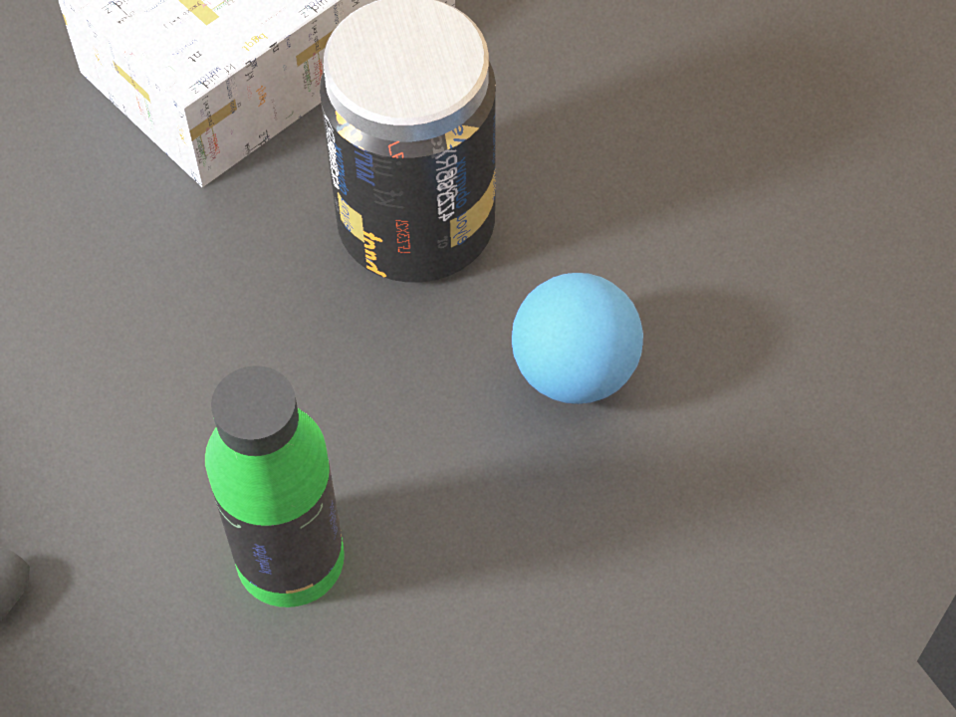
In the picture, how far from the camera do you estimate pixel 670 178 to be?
2.793 ft

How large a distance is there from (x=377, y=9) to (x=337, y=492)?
0.206 metres

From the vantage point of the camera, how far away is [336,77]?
0.730 meters

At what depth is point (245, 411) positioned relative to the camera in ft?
2.083

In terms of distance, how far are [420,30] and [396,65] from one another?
0.068 feet

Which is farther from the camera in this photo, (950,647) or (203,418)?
(203,418)

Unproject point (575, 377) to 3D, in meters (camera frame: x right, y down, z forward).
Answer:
(0.041, 0.008, 0.752)

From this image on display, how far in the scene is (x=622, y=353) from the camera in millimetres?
753

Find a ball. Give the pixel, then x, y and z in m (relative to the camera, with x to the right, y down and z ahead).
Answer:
[577,338], at (0.041, -0.009, 0.746)

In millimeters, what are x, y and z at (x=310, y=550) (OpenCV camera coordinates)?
(-66, 75, 703)

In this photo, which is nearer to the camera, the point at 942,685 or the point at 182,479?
the point at 942,685

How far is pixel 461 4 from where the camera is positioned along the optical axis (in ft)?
2.974

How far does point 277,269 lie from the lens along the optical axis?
0.827 m

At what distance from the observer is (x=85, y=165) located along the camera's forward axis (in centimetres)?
85.7

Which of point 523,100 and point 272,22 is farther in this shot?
point 523,100

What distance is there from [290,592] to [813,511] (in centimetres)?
22.4

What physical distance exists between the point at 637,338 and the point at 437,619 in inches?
5.74

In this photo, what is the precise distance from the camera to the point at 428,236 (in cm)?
78.5
